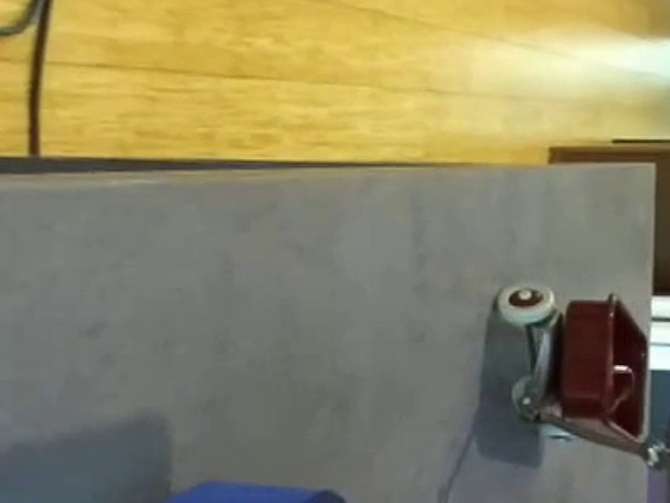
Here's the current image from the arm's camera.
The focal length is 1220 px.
The range from the camera to the small red toy wagon at (594, 361) is 43.5 centimeters.
As the crow flies, the point at (199, 150) to the small red toy wagon at (594, 361) is 135.6 centimeters.
Behind the point at (372, 341), at a greater camera distance, sits the point at (342, 20), by 181.0 centimeters.
The point at (199, 150) lies at roughly 175.1 centimeters from the camera.
